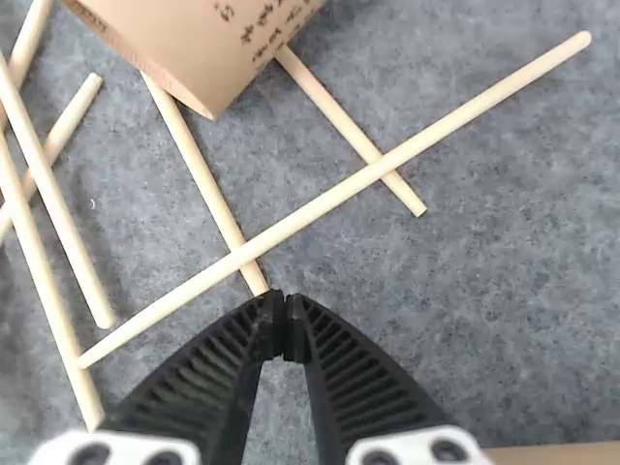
What distance is there between pixel <356, 42> and the long chopstick near <339, 193>?
1) 18.9 cm 2) 3.0 cm 3) 10.3 cm 4) 5.6 cm
4
From the camera, how far is the long chopstick near <339, 193>?
1) 13.5 cm 2) 6.5 cm
1
By how much does the camera's distance to pixel <201, 200> exceed its distance to pixel <185, 432>?
1) 3.2 cm 2) 6.5 cm
2
So how much further back is pixel <366, 40> than pixel <249, 327>, then?
1) 5.8 cm 2) 3.6 cm
2
distance from camera to pixel <449, 404>?
1) 8.4 cm 2) 3.2 cm 3) 5.2 cm 4) 13.5 cm
4
